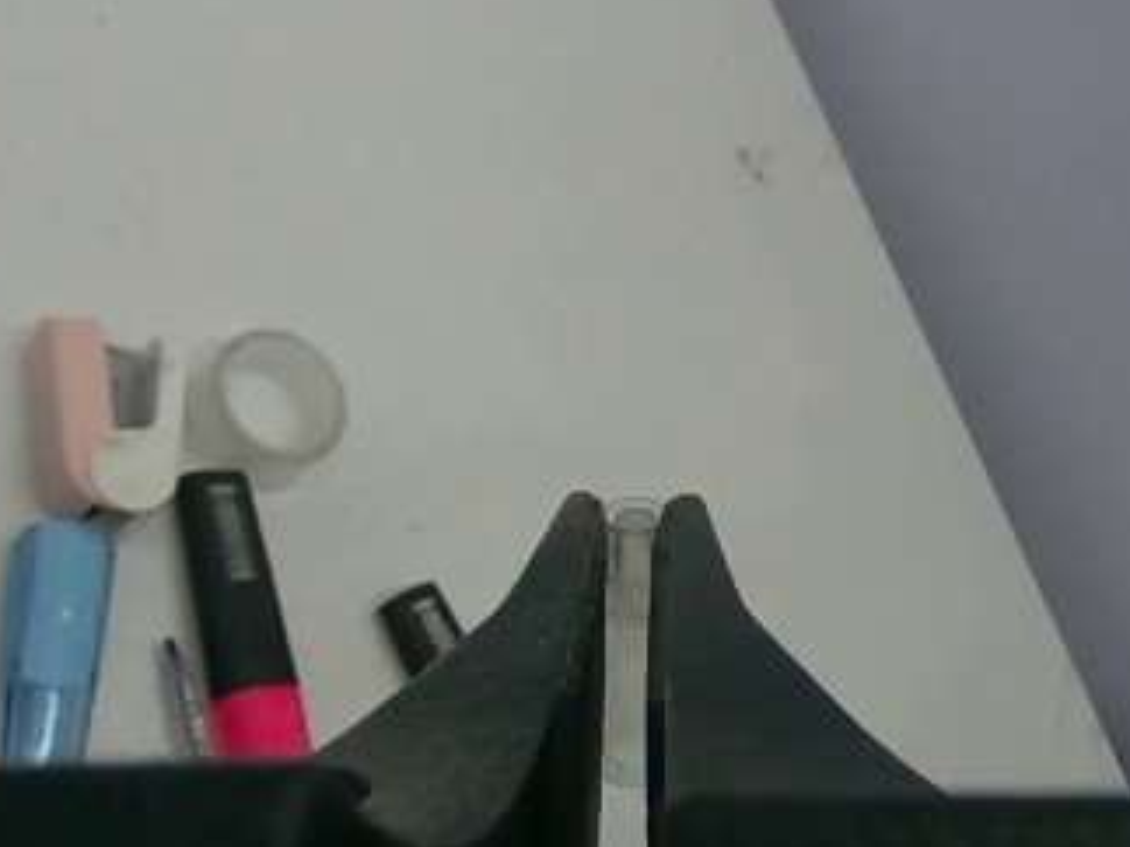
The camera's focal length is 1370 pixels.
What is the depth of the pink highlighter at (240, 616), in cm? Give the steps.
True span ≈ 2.4 cm
Edges: (197, 624), (280, 610)
Apparent span = sqrt((280 - 197)^2 + (624 - 610)^2) = 84 px
Depth = focal length * true span / apparent span = 1370 * 2.4 / 84 = 39.1 cm
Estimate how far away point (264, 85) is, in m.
0.534
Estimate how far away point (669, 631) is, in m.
0.106
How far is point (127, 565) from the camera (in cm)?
41.0
